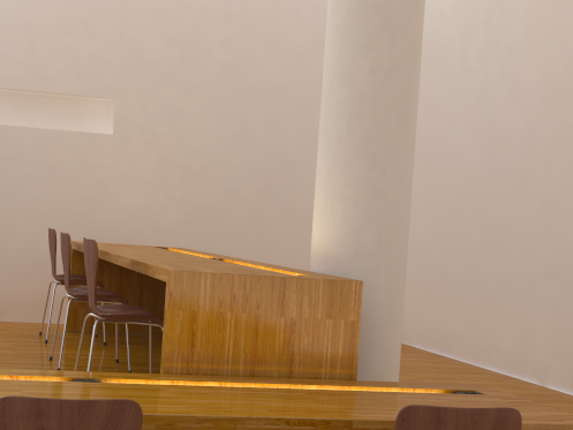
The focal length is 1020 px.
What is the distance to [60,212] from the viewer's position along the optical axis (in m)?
7.17

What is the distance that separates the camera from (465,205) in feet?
22.8

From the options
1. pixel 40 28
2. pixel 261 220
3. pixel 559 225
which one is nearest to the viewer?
pixel 559 225

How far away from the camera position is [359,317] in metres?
3.95

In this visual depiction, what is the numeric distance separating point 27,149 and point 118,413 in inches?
189

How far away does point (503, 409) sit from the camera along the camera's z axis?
2.98 metres

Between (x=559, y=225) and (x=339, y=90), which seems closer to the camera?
(x=339, y=90)

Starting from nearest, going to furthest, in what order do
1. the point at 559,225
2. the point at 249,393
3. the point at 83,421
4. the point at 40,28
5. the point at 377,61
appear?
the point at 83,421 < the point at 249,393 < the point at 377,61 < the point at 559,225 < the point at 40,28

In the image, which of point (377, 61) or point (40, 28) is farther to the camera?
point (40, 28)

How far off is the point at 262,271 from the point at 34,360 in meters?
1.79

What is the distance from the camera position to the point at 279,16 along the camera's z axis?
302 inches

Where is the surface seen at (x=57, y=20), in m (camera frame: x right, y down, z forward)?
(-1.63, -1.38, 7.15)

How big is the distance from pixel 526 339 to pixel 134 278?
8.31ft

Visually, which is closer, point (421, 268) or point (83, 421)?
point (83, 421)

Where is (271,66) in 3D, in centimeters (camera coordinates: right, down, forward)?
(-12, -111, 766)

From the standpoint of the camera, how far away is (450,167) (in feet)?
23.6

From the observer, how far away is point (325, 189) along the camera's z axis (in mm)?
4516

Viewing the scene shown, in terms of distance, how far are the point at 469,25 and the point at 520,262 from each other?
1.77 m

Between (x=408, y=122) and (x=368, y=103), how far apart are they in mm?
209

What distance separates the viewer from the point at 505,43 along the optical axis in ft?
21.7

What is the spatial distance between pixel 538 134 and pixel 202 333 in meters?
3.15

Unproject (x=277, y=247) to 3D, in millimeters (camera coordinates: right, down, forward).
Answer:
(-72, 242, 7687)

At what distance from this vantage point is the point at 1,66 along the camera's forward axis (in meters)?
7.04
